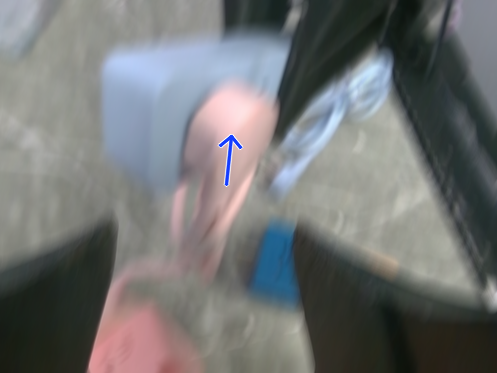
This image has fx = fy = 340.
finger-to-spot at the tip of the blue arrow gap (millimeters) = 60
